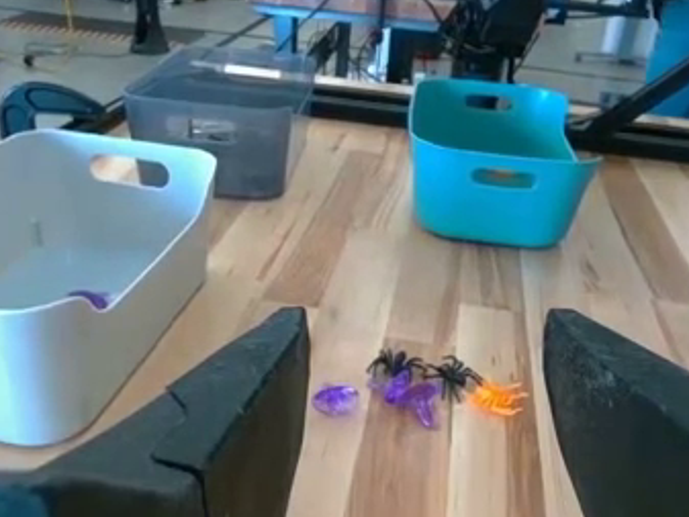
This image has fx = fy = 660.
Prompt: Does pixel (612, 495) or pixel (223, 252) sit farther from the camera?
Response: pixel (223, 252)

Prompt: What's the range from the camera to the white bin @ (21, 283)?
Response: 16.9 inches

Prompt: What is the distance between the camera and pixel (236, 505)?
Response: 2.7 inches

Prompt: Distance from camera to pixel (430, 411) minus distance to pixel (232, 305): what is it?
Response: -2.9 inches

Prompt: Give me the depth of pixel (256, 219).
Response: 20.7 inches

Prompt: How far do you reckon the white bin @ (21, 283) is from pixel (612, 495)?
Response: 16.6 inches

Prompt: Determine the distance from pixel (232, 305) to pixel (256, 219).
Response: 4.7 inches

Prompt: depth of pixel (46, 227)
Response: 18.2 inches

